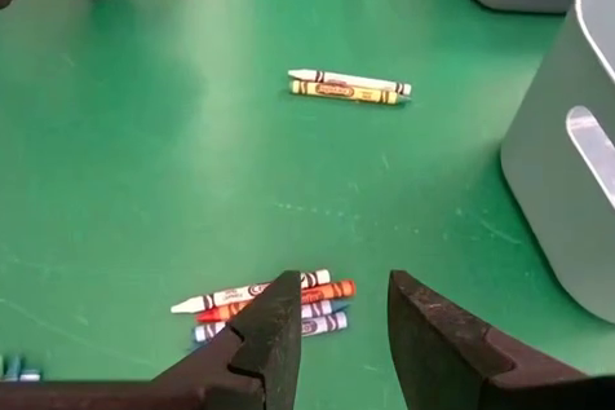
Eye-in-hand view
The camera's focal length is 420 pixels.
Q: What's the camera depth reading for the orange-red crayon seen at (x=339, y=290) in millimeters? Leave out the unit.
A: 249
Q: Is the arm lined up on the orange-red crayon seen at (x=339, y=290), give or take 30 mm? Reply YES or NO.
A: NO.
